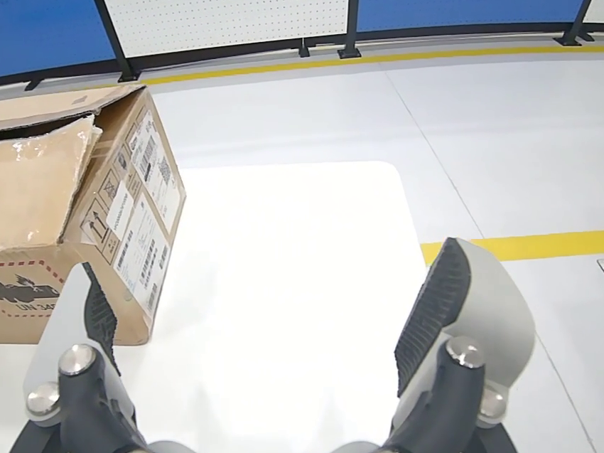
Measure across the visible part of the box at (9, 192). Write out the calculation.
Physical span ≈ 26.8 cm
Edge pixels: (9, 100), (9, 342)
Span in the image = 342 − 100 = 242 px
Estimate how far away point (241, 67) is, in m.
2.169
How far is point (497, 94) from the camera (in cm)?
175.7
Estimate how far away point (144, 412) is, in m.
0.321
